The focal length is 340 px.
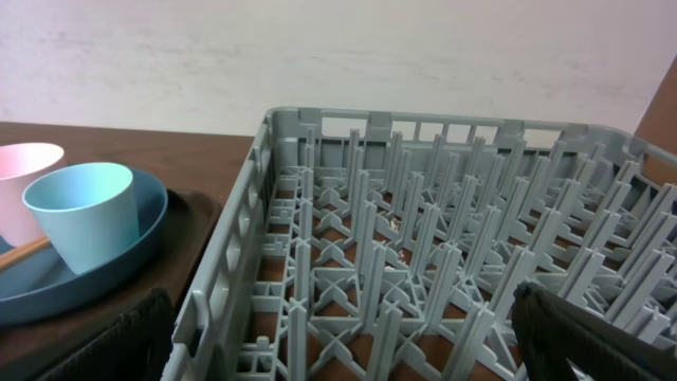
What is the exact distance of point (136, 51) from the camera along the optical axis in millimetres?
540

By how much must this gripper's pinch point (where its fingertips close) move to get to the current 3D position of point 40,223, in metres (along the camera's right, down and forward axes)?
(-0.229, -0.008, 0.169)

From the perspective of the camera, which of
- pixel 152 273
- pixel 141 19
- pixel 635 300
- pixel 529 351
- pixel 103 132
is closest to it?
pixel 529 351

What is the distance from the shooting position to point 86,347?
6.4 centimetres

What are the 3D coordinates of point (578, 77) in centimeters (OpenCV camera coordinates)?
(39.6, -18.1, 55.4)

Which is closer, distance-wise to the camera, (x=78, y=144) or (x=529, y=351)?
(x=529, y=351)

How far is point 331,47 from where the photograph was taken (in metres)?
0.537

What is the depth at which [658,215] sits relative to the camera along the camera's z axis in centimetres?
26.6

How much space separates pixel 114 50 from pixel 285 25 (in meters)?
0.275

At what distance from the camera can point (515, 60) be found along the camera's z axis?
542mm

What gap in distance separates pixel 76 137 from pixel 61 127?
0.061 m

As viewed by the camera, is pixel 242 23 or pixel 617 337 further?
pixel 242 23

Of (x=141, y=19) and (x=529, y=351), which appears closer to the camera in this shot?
(x=529, y=351)

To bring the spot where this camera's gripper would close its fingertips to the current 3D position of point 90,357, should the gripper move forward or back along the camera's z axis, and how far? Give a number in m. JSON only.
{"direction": "back", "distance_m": 0.030}

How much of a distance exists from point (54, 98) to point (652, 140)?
1.012 metres

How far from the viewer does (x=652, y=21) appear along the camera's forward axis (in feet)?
1.681

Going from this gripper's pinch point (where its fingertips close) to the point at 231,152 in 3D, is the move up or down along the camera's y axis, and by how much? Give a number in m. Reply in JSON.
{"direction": "up", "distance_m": 0.093}

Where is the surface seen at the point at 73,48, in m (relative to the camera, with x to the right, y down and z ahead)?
(-0.415, -0.223, 0.538)

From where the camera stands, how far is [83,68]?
0.553m

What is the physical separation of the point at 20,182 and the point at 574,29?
0.715 meters

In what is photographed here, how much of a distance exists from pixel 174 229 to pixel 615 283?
0.419m

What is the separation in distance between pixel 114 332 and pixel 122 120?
638 mm

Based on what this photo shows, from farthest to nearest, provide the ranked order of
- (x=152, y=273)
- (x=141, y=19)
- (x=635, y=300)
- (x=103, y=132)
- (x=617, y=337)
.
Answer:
(x=103, y=132), (x=141, y=19), (x=152, y=273), (x=635, y=300), (x=617, y=337)

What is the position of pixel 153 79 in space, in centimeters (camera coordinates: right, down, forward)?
(-30.0, -18.0, 56.3)

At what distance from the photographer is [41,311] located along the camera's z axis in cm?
25.8

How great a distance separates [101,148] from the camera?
1.759 feet

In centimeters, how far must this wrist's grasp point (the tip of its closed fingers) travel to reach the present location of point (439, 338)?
17.0
